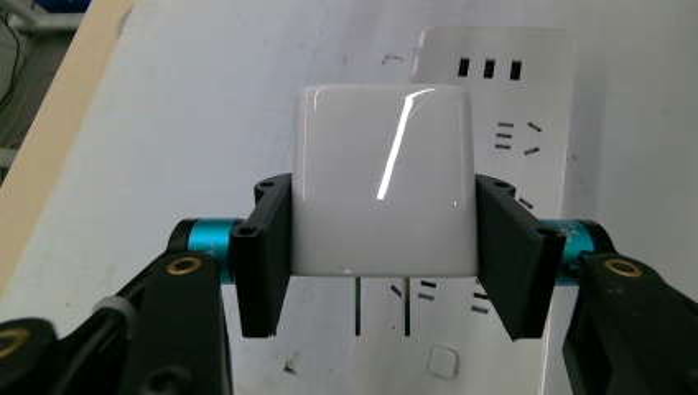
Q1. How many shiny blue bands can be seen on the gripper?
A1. There are two shiny blue bands on the gripper.

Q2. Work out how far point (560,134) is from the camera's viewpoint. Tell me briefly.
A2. Depth: 18.2 cm.

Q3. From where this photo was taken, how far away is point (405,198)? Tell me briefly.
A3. 8.0 cm or so.

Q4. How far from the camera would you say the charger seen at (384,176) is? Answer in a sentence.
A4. It's 8.0 cm away.

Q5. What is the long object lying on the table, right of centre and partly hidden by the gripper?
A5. It is a white power strip.

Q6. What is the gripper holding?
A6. a white charger plug

